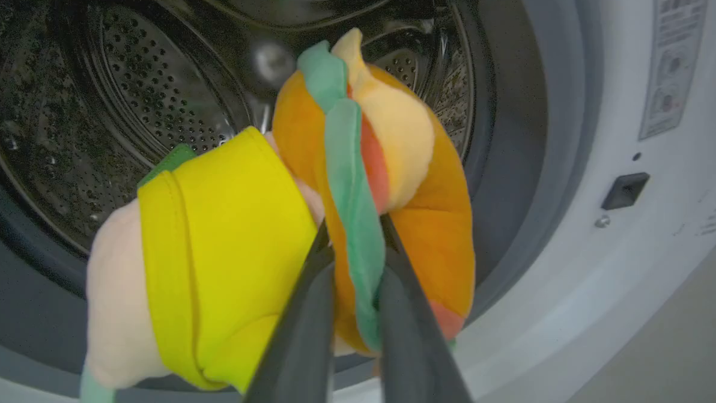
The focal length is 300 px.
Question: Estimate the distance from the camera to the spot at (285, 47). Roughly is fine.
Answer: Approx. 42 centimeters.

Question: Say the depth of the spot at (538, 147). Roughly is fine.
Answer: Approx. 13 centimeters.

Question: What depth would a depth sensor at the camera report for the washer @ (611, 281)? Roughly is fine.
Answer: Approx. 19 centimeters.

